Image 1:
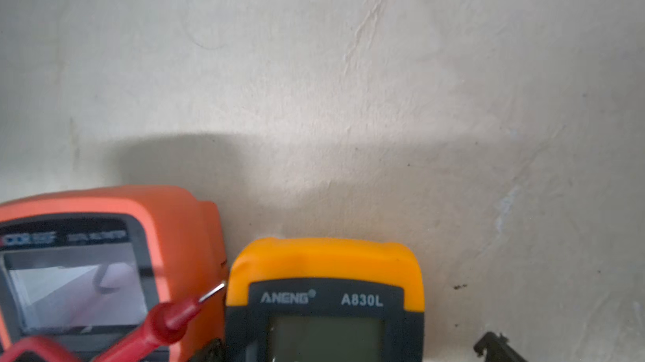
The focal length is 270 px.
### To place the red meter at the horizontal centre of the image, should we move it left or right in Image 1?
right

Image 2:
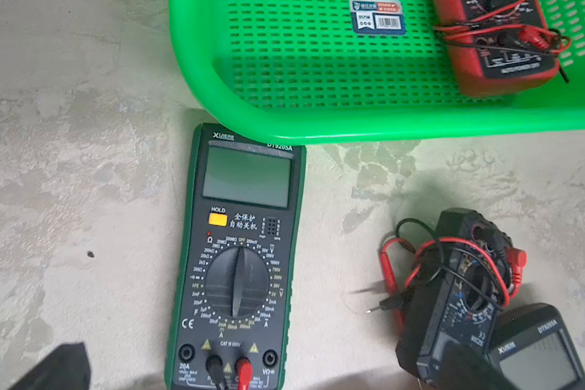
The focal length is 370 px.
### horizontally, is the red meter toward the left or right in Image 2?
right

